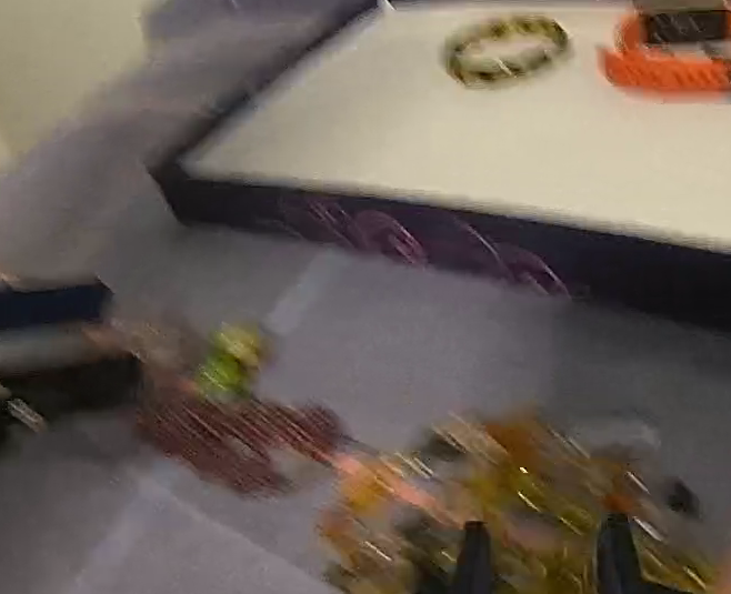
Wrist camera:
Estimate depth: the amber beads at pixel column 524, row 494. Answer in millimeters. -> 145 millimeters
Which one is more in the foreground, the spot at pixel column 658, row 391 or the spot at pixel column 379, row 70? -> the spot at pixel column 658, row 391
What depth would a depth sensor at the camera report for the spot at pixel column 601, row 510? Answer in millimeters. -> 135 millimeters
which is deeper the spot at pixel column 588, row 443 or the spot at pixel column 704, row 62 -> the spot at pixel column 704, row 62
